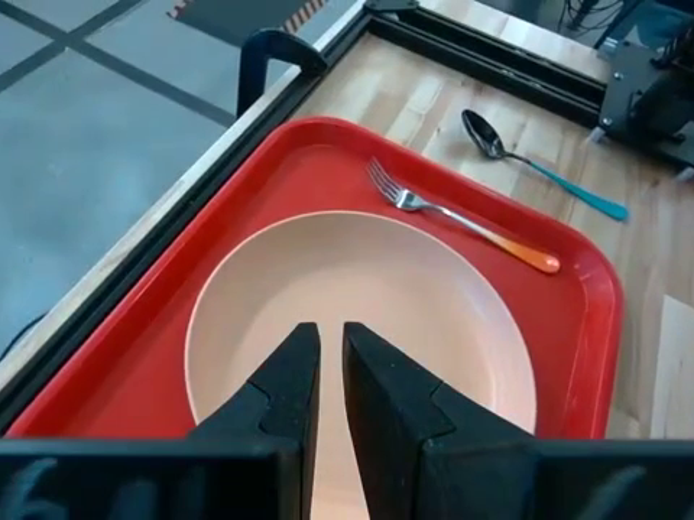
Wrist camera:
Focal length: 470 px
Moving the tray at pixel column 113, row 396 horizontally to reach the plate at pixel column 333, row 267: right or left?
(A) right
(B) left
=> A
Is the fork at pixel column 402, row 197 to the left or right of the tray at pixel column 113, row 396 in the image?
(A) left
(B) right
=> B
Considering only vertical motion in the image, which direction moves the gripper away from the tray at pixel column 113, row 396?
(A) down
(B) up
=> B
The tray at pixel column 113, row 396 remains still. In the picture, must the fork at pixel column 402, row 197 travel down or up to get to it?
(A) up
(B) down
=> B
